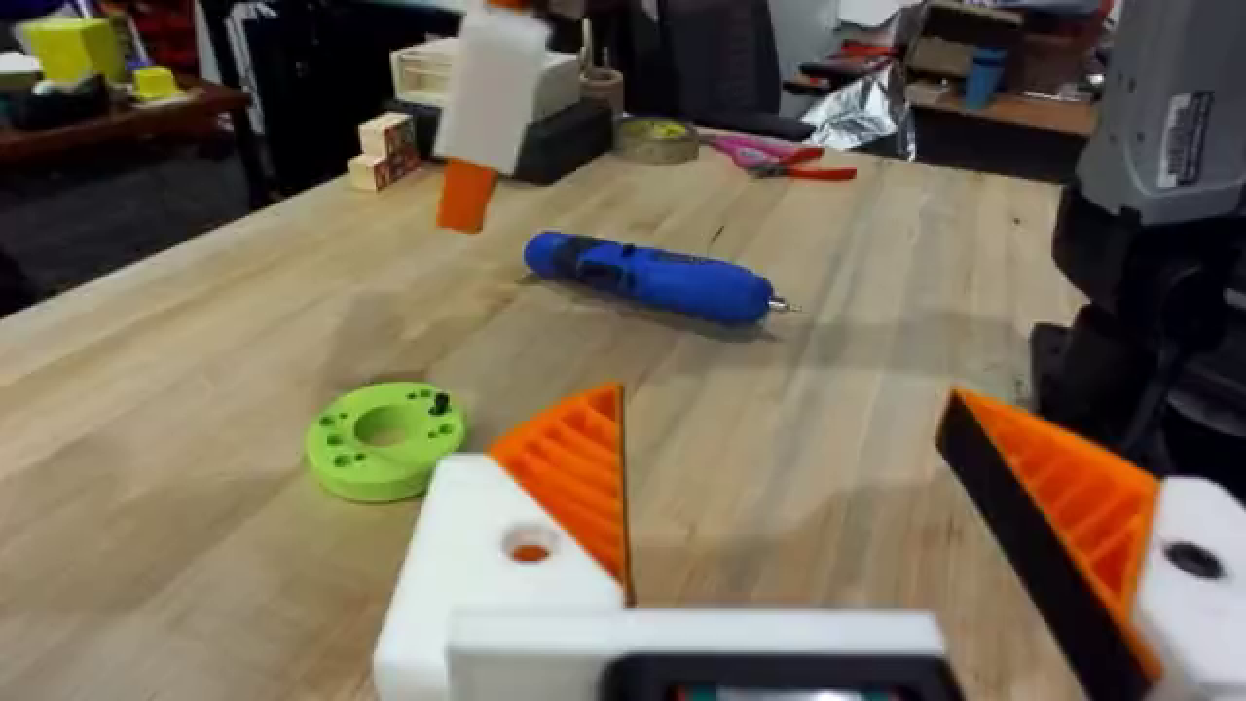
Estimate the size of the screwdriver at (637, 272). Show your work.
Physical size ≈ 22.5 cm
Opposite edges: (526, 248), (796, 308)
Apparent size = sqrt((796 - 526)^2 + (308 - 248)^2) = 277 px
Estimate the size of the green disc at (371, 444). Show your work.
Physical size ≈ 8.3 cm
Opposite edges: (308, 457), (463, 426)
Apparent size = sqrt((463 - 308)^2 + (457 - 426)^2) = 158 px
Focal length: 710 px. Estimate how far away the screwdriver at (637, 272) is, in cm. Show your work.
Distance from the camera = focal length * physical size / apparent size = 710 * 22.5 / 277 = 57.7 cm
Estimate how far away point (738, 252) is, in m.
0.66
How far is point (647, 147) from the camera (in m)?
0.85
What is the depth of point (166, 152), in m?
3.27
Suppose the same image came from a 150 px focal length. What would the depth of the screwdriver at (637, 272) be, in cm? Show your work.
Distance from the camera = focal length * physical size / apparent size = 150 * 22.5 / 277 = 12.2 cm
